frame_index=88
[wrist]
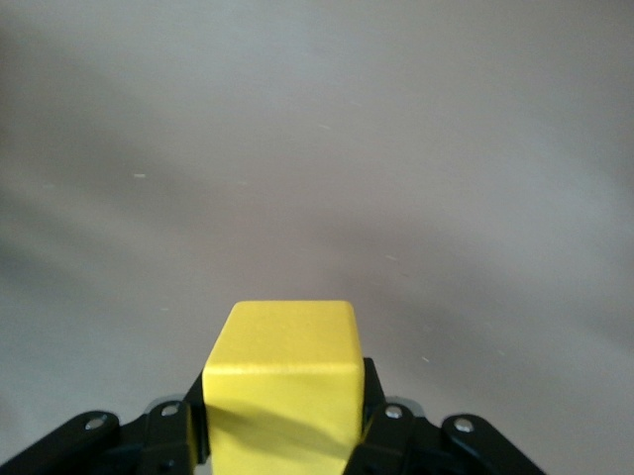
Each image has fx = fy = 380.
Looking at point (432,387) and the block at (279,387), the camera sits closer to the block at (279,387).
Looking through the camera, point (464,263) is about 0.37 meters away.
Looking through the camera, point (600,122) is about 0.33 meters away.
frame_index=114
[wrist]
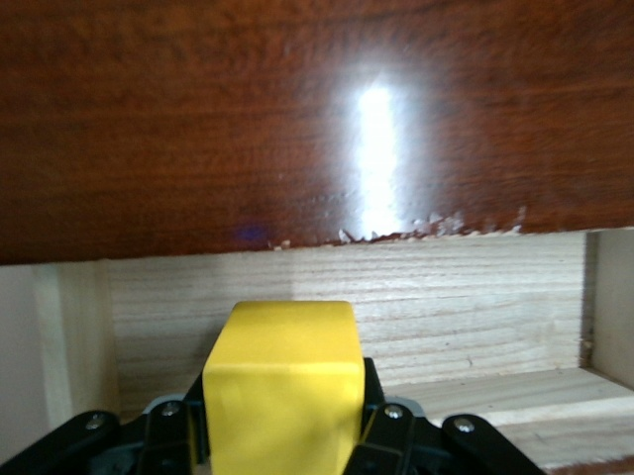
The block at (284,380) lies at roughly 0.12 meters from the camera.
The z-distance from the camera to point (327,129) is 0.14 meters.
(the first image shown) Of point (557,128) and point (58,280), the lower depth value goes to point (557,128).
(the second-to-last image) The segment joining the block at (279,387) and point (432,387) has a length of 0.35 meters.
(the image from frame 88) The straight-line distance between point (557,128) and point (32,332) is 0.59 meters.
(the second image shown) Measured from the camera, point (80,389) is 0.18 meters away.
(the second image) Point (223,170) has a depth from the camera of 0.13 meters.
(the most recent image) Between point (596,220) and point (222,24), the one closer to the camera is point (222,24).
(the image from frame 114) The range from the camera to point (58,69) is 0.13 meters.
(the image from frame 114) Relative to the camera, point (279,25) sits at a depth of 0.13 meters.
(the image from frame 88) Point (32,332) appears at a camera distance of 0.45 meters.
